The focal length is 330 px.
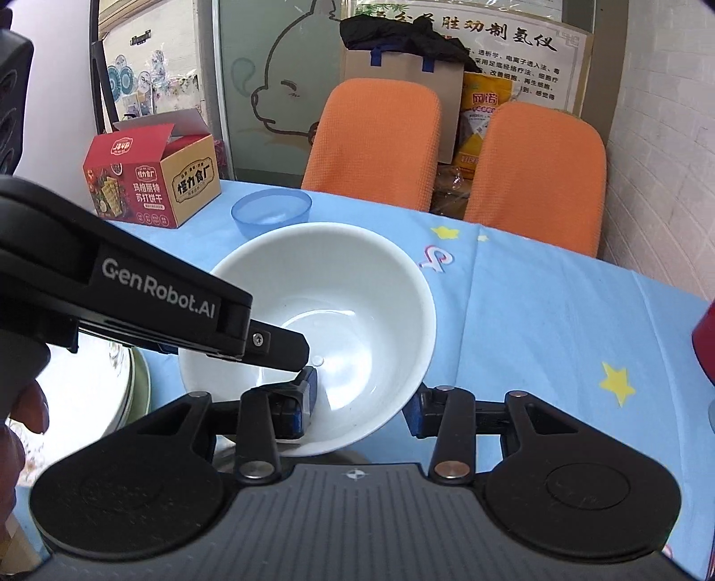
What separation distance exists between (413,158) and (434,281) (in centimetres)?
53.9

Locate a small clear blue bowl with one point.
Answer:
(271,215)

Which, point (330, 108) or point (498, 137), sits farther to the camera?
point (330, 108)

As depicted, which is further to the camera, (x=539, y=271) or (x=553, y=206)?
(x=553, y=206)

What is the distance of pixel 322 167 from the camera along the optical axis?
88.1 cm

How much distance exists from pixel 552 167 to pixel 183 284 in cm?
87.5

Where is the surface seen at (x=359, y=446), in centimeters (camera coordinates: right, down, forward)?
(0.0, 10.5, 21.0)

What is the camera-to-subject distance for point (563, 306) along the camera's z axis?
317mm

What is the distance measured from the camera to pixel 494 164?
2.434 ft

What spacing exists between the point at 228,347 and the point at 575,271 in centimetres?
42.8

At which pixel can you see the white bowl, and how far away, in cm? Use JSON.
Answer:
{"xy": [340, 304], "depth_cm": 16.2}

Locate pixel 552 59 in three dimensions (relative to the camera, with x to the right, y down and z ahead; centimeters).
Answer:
(68.1, -82.0, 80.7)

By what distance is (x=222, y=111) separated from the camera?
1.450 meters

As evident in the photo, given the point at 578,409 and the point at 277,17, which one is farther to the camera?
the point at 277,17

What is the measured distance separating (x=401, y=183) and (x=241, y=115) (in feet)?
3.708

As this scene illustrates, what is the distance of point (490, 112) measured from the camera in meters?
0.959

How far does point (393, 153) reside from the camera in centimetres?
79.5

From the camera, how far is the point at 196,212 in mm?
457

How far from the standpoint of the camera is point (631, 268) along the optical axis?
26.62 inches
